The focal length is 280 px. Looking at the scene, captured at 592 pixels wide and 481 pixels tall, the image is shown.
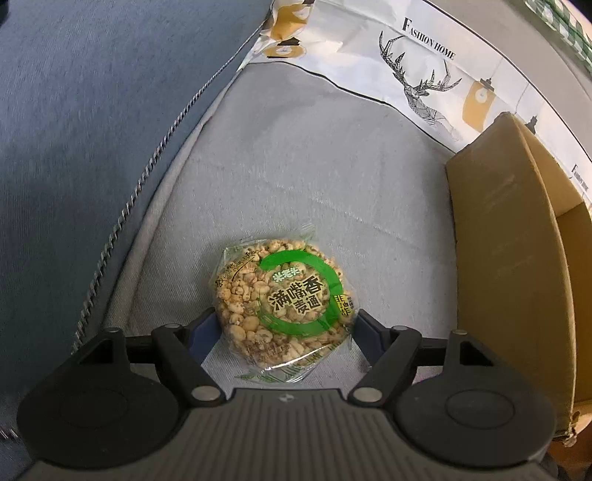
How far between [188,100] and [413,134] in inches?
11.45

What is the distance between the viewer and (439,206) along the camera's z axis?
293 millimetres

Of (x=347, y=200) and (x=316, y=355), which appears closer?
(x=316, y=355)

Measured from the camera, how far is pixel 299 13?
1.028ft

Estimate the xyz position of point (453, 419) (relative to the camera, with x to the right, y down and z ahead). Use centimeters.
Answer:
(3.7, 3.9, 4.5)

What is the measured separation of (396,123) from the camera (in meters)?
0.32

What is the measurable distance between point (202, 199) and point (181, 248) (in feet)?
0.15

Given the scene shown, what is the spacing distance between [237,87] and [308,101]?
0.09 metres

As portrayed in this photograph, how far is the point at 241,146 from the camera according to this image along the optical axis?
24.2 cm

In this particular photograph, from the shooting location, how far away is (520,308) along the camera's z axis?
0.17 metres

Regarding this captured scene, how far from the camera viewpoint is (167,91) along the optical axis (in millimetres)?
147

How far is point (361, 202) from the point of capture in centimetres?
25.3

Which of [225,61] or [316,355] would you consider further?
[225,61]

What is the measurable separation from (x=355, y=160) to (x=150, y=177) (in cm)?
20.1

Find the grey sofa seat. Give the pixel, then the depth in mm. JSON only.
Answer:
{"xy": [315, 167], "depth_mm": 254}

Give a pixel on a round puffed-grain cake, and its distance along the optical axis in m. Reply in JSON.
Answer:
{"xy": [283, 296], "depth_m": 0.135}

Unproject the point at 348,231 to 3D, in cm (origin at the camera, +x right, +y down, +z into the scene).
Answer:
(5.2, -1.4, 23.6)

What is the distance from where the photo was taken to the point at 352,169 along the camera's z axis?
0.27 m

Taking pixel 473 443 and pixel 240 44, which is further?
pixel 240 44
